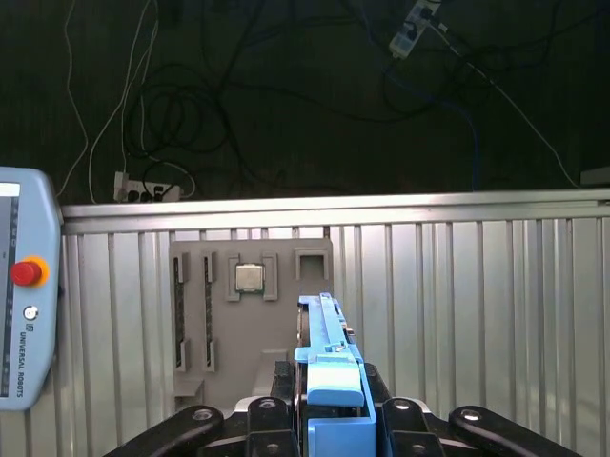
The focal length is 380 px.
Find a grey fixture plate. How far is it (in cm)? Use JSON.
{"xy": [201, 325], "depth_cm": 47.5}
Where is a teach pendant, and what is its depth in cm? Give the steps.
Location: (24, 305)
Edges: (30, 168), (30, 407)
Size in the image = 407 − 168 = 239 px
Physical size ≈ 29.0 cm
Depth = focal length × physical size / size in the image = 380 × 29.0 / 239 = 46.1 cm
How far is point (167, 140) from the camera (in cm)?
131.7
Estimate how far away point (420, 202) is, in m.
0.487
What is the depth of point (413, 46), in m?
1.313
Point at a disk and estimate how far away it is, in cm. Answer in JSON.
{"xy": [324, 328], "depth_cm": 17.5}
